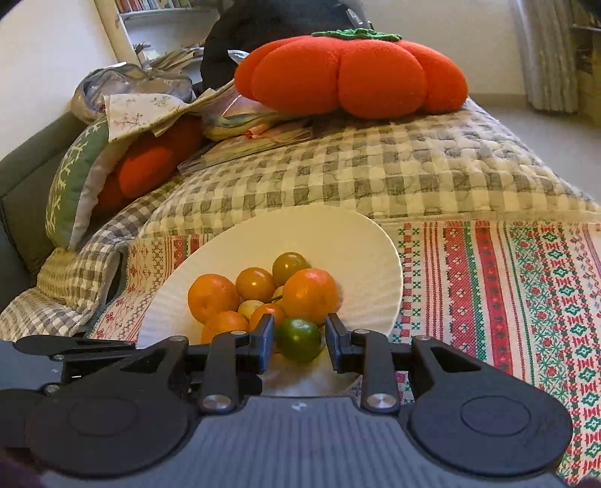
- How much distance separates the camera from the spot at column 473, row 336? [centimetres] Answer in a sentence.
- Relative to the camera, the spot at column 473, row 336 sits at a depth of 15.3 cm.
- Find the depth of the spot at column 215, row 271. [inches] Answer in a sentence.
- From the viewpoint of this photo, the spot at column 215, row 271 is 10.3 in away.
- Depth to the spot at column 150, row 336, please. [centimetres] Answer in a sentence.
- The spot at column 150, row 336 has a depth from the camera of 20.0 cm.
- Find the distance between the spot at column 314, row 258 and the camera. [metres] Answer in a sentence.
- Looking through the camera, the spot at column 314, row 258 is about 0.231 m away.
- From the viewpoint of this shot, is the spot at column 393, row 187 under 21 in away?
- Yes.
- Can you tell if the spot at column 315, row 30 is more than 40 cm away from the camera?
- Yes.
